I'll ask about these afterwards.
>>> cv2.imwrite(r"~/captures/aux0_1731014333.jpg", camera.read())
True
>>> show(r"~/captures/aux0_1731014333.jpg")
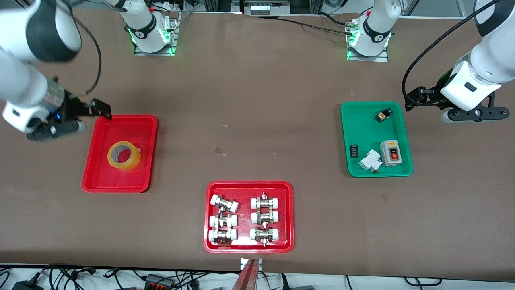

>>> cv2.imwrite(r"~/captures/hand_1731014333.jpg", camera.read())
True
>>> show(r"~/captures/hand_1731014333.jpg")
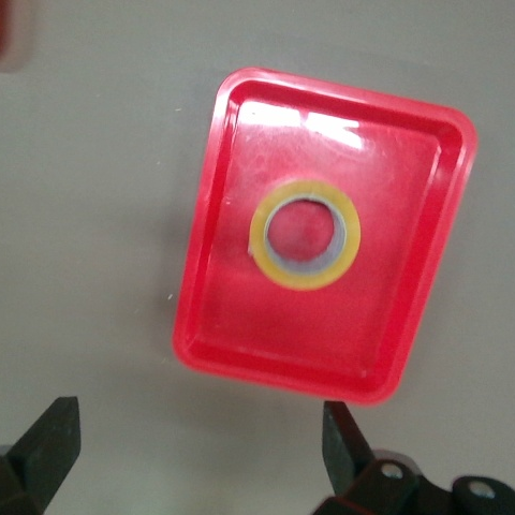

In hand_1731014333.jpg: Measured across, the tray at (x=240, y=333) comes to 26.2 cm.
